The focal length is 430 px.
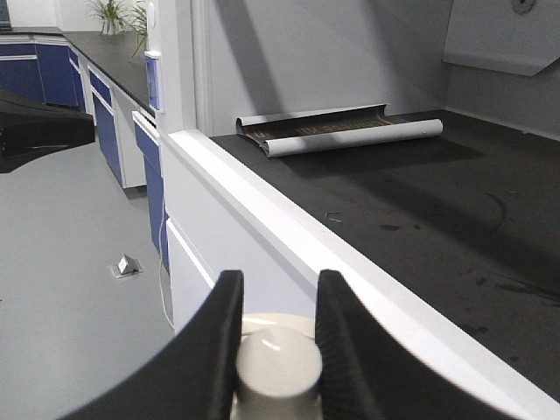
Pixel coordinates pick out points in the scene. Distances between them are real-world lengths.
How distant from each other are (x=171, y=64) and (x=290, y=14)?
274mm

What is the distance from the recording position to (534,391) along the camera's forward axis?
0.31m

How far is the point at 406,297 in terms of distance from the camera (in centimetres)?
40.4

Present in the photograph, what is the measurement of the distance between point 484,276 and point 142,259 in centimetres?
166.5

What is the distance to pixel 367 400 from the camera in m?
0.06

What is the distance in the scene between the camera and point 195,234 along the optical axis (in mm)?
883

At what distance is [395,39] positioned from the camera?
107.3 centimetres

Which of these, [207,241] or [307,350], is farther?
[207,241]

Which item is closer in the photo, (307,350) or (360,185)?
(307,350)

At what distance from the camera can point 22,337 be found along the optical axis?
1.47m

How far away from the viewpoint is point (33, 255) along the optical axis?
6.286 feet

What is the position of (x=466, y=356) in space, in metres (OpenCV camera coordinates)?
(0.144, 0.124, 0.340)

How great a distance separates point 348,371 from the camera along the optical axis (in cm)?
7.3

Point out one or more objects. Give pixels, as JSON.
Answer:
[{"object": "potted plant", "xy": [109, 13]}]

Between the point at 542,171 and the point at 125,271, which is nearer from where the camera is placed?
the point at 542,171

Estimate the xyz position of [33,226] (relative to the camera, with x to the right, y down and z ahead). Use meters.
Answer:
(-1.237, 0.143, 2.156)

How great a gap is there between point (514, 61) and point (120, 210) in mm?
1958

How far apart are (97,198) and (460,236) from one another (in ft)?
7.50
